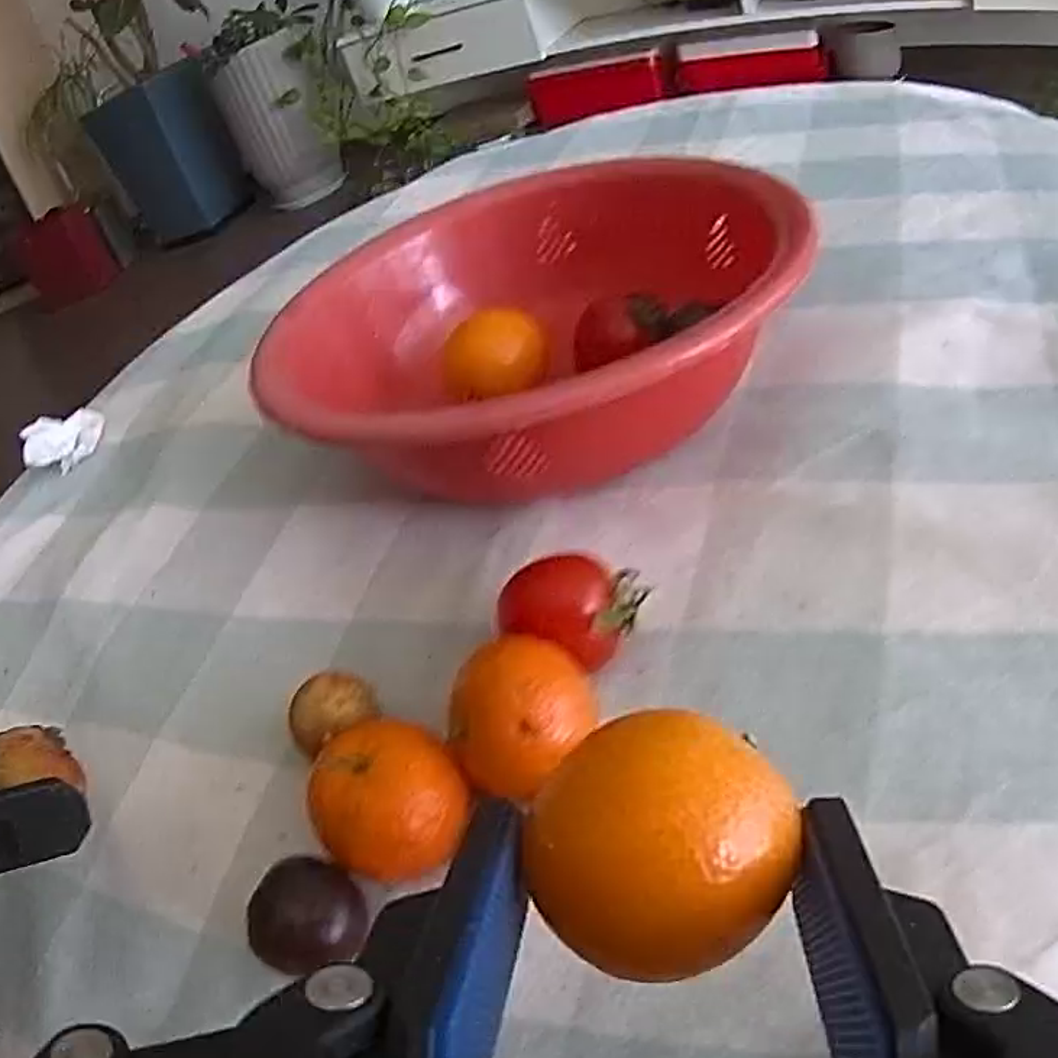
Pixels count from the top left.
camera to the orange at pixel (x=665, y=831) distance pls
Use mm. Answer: Looks like 102 millimetres.
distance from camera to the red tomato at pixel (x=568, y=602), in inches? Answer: 8.5 inches or so.
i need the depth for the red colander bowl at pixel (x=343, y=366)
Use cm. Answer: I'd estimate 30.7 centimetres.
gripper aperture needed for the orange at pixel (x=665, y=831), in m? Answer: I'd put it at 0.032 metres.
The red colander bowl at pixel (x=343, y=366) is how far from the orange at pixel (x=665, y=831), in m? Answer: Roughly 0.262 metres in a straight line.
